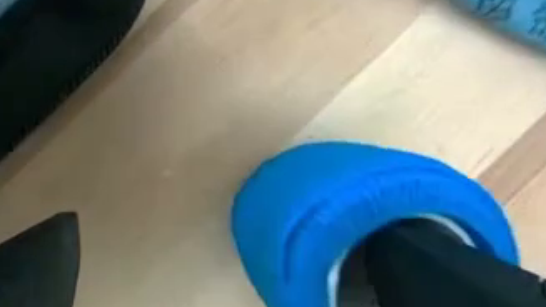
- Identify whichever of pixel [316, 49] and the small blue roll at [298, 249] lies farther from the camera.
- pixel [316, 49]
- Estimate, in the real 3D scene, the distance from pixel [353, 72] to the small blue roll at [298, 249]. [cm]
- The distance is about 6.6 centimeters.
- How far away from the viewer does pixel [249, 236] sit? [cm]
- It's about 12.4 centimeters away.
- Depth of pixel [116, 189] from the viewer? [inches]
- About 5.5 inches from the camera.
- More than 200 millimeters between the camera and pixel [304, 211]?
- No.
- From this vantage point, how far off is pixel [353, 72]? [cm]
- Depth: 14.9 centimeters.
